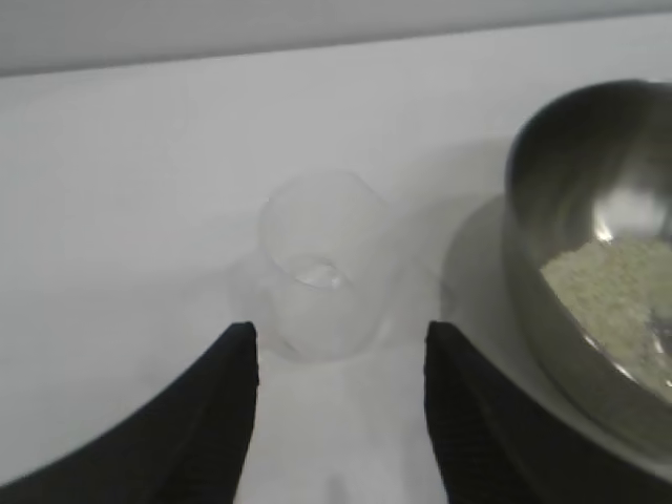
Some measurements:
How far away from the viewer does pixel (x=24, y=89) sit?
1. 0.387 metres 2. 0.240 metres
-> 1
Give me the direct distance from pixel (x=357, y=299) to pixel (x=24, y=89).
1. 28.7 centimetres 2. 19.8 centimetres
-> 1
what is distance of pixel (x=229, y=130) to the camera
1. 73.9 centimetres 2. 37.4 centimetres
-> 2
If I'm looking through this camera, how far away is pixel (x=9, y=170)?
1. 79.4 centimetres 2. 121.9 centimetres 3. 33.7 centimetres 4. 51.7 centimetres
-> 3
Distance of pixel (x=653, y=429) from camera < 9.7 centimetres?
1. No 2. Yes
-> 1
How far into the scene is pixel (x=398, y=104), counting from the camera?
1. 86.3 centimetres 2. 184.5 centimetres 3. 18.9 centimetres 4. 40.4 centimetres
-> 4
